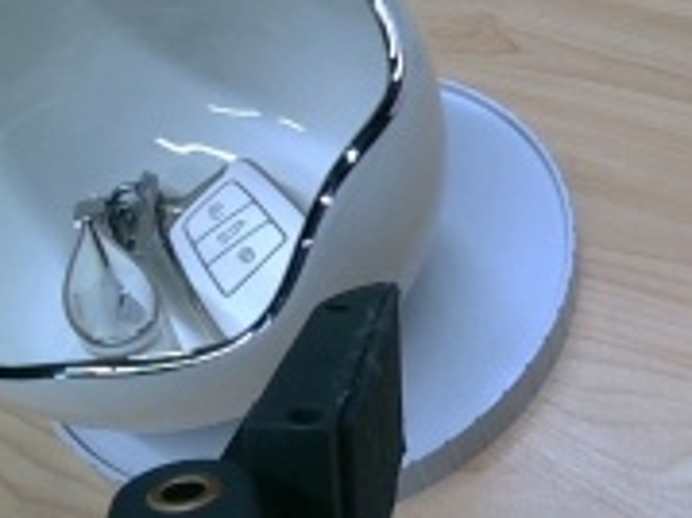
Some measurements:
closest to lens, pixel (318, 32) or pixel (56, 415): Pixel (56, 415).
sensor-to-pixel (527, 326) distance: 23 centimetres.
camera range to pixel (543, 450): 22 centimetres.
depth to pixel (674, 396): 22 centimetres.
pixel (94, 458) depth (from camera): 24 centimetres.
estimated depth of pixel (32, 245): 26 centimetres.
